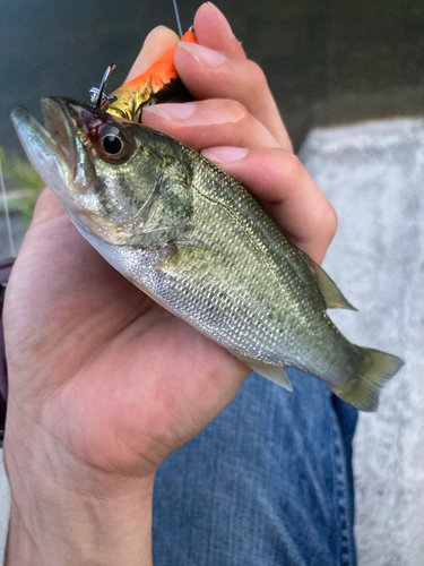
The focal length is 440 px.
How much jaw opening does the fishing lure require, in inches? Number only.
=> 0.8
Please estimate the real-world length of the largemouth bass, taking its longest visible dimension. I need it in inches. Number only.
=> 6.2
How broad is the largemouth bass, in inches? Number only.
=> 1.9
Estimate the distance that separates the largemouth bass at pixel <199, 247> and the fishing lure at pixel <143, 87>. I need it in inches. Number only.
=> 2.4
